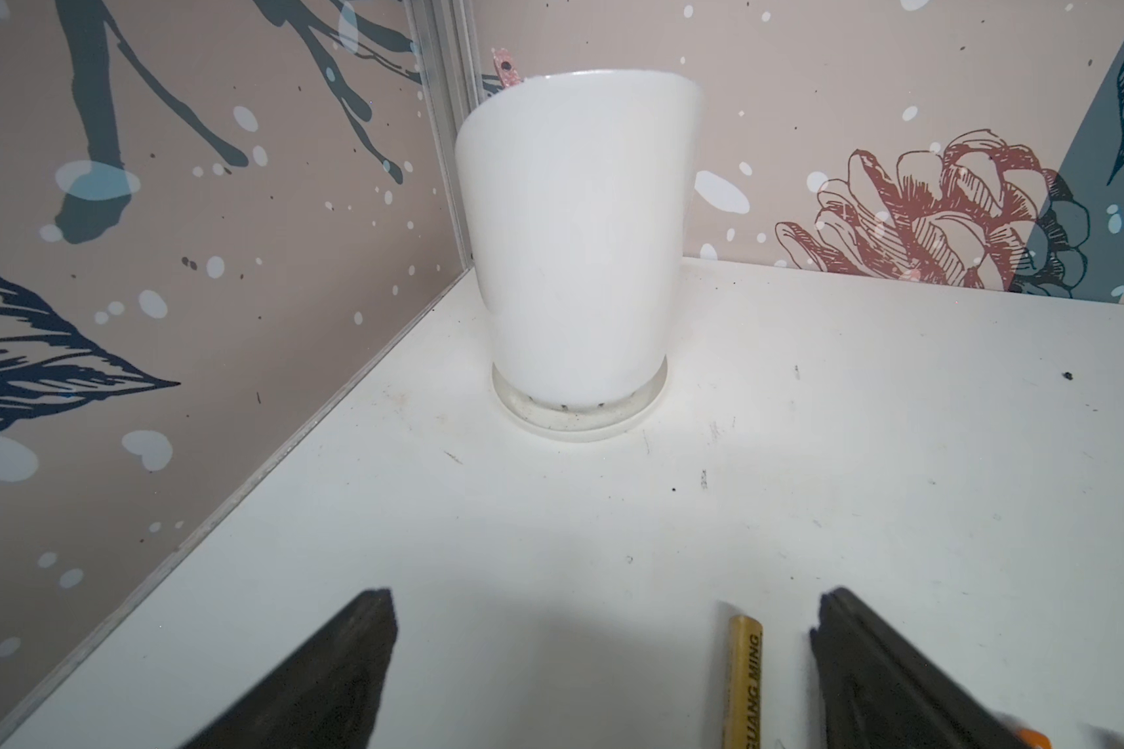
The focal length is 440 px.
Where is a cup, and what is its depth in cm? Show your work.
Position in the image: (575, 243)
Opposite edges: (543, 427), (584, 71)
Apparent size = √((584 - 543)² + (427 - 71)²) = 358 px
Physical size ≈ 17.6 cm
Distance = focal length · physical size / apparent size = 440 · 17.6 / 358 = 21.6 cm
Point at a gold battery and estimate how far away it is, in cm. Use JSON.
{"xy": [743, 678], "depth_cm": 16.1}
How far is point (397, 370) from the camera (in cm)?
31.9
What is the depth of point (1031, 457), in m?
0.250
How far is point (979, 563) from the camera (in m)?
0.204
